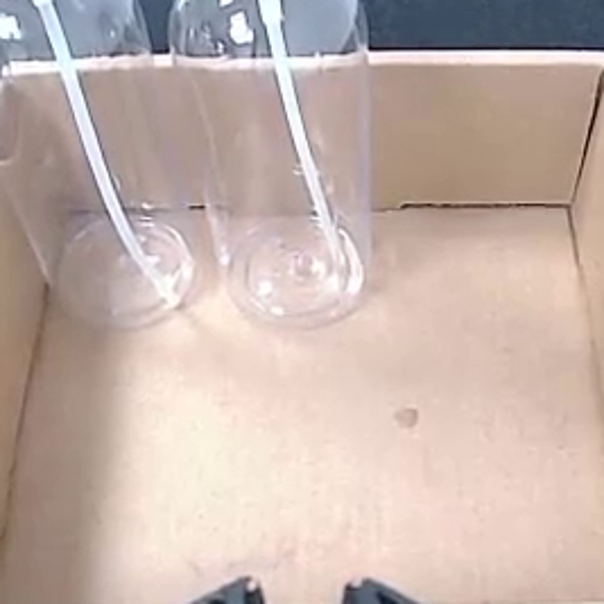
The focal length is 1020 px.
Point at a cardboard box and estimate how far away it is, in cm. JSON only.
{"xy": [471, 444], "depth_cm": 25.9}
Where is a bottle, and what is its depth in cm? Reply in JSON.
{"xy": [265, 21], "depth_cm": 20.8}
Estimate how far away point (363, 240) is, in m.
0.276
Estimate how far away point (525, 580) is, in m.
0.242
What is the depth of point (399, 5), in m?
0.358
